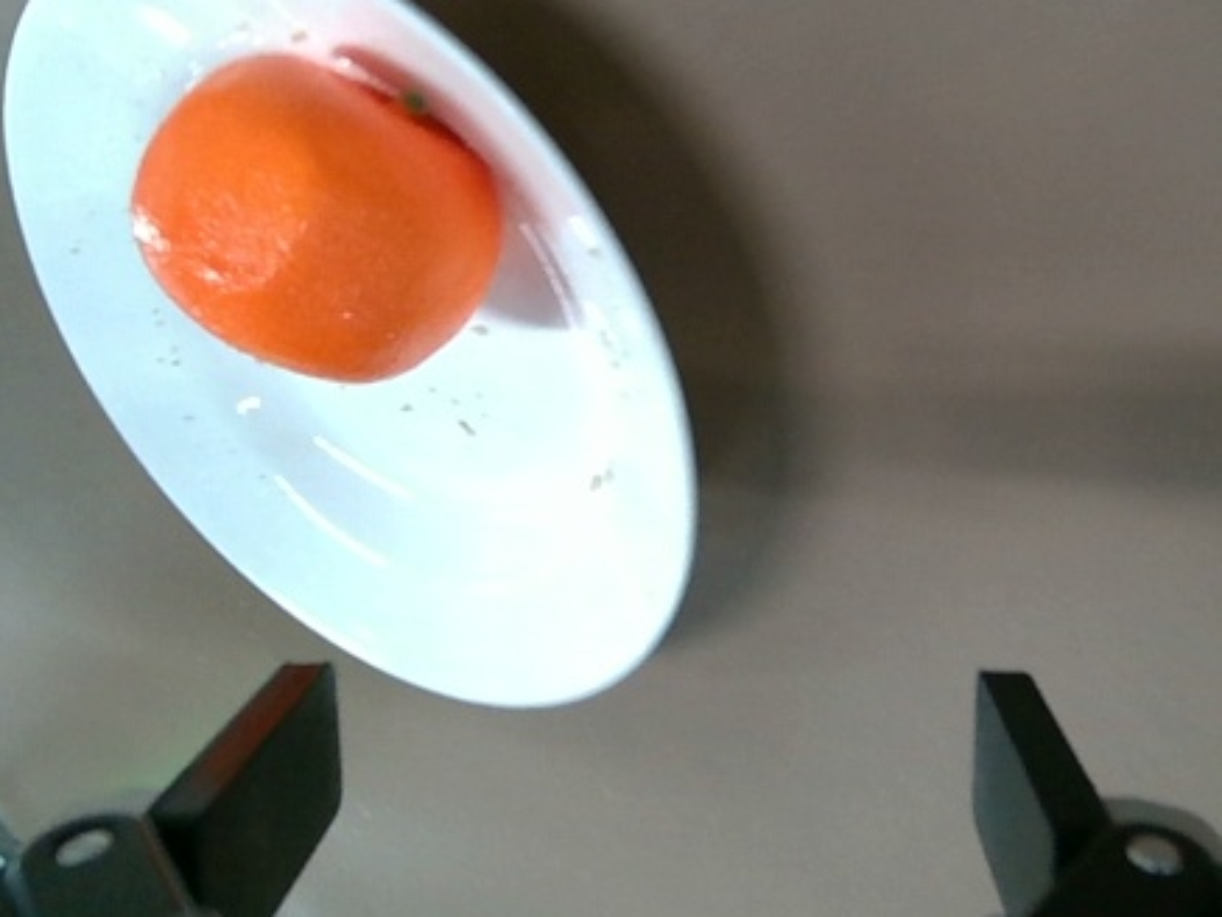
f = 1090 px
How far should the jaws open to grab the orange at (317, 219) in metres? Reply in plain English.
The breadth of the orange at (317, 219) is about 0.072 m.
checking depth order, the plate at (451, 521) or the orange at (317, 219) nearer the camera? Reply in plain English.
Measured from the camera, the closer of the plate at (451, 521) and the orange at (317, 219) is the orange.
